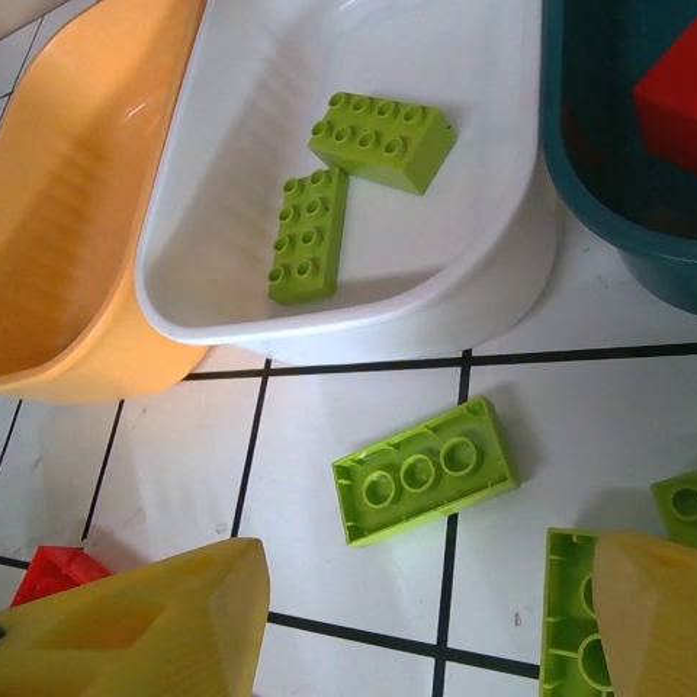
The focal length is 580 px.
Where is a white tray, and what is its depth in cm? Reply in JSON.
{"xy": [227, 170], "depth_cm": 26.6}
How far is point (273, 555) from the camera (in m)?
0.23
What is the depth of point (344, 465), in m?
0.21
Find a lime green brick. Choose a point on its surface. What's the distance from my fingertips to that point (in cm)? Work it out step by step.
Where the fingertips would meet: pixel (427, 566), depth: about 9.3 cm
Lime green brick: pixel (384, 141), depth: about 24.7 cm
Forward = object depth - fingertip depth = 24.7 - 9.3 = 15.4 cm
Right of the fingertips: about -1.5 cm
Down from the fingertips: about -12.6 cm
Distance = sqrt(forward^2 + right^2 + down^2) = sqrt(15.4^2 + (-1.5)^2 + (-12.6)^2) = 20.0 cm
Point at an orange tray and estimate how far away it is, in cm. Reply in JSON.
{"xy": [48, 325], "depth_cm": 34.5}
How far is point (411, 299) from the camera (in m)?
0.16
